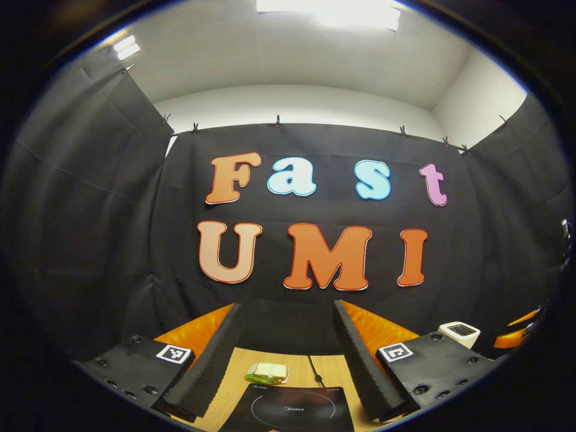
Less than 3.2 ft between the lens and the spot at (237, 90)? no
From the viewpoint of this shot, is the spot at (159, 104) under 3.7 ft away? no
Distance of the spot at (182, 86) from the lens? A rough figure will do. The spot at (182, 86) sits 7 ft from the camera.
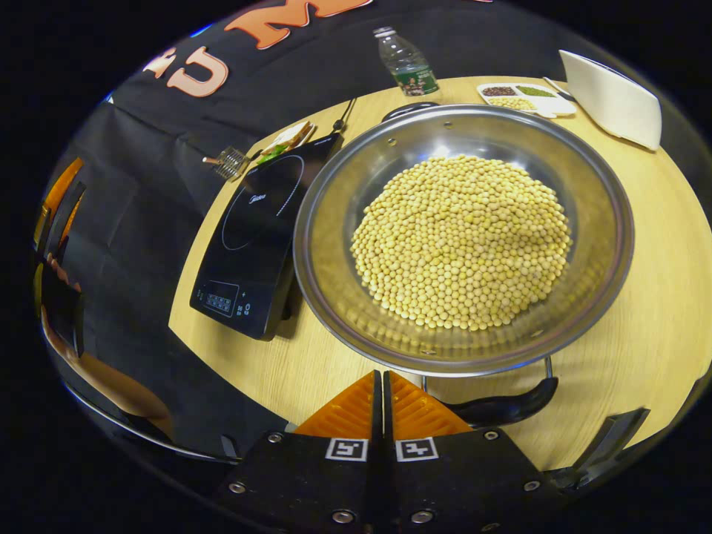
Less than 0.7 ft between the lens and the spot at (409, 403)? yes
From the viewpoint of this shot, is the sandwich located at (285, 141) under 0.62 ft away? no
Distance of the induction cooktop located at (252, 237) from the lens? A rough figure will do. The induction cooktop located at (252, 237) sits 1 ft from the camera.
